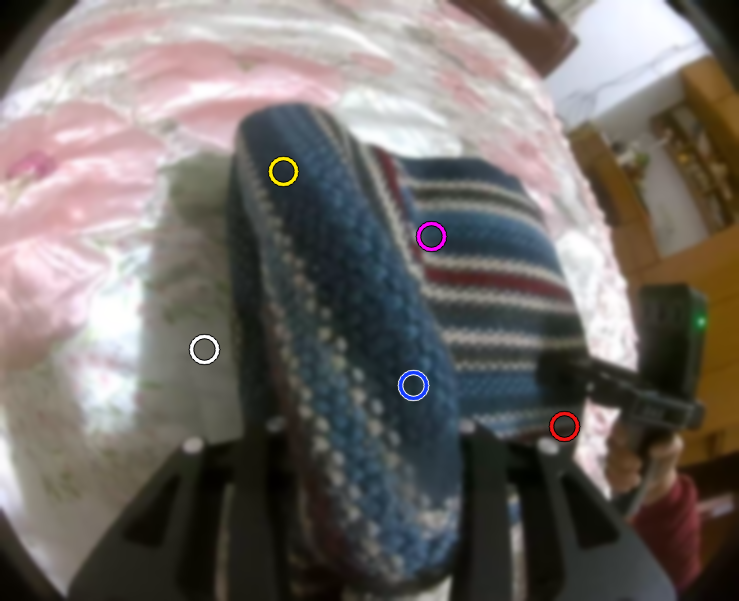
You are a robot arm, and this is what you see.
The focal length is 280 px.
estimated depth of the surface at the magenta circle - 15.9cm.
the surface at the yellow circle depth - 8.6cm.
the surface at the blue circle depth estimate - 6.6cm.
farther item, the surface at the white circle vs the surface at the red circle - The surface at the red circle.
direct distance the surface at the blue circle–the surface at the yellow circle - 7.9cm.
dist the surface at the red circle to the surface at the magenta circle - 15.4cm.
